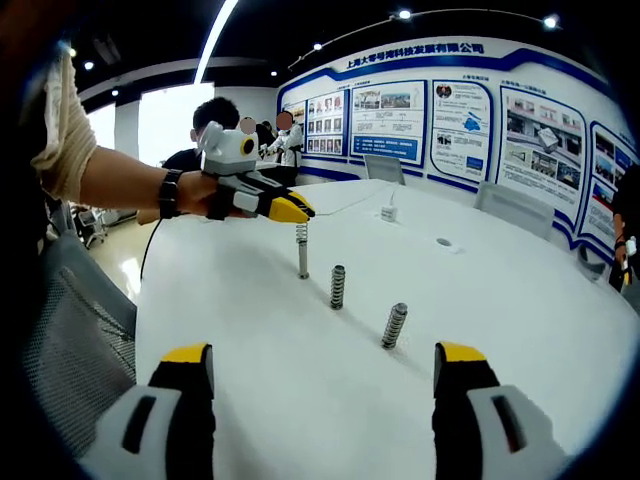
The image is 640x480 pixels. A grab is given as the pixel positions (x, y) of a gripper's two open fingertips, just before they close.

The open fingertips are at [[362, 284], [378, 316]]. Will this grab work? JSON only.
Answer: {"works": false, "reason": "misses"}

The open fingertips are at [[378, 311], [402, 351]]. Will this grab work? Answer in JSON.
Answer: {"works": true}

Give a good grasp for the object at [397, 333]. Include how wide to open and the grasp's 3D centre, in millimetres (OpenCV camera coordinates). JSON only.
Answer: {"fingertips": [[376, 323], [411, 334]], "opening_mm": 37, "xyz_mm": [69, 80, 190]}

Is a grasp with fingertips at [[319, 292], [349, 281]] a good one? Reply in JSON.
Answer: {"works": true}

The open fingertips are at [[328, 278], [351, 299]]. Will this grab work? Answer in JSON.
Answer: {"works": true}

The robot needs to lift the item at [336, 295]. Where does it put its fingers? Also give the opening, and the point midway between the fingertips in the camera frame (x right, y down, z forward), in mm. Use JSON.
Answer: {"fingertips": [[322, 288], [352, 290]], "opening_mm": 36, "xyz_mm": [16, 50, 246]}

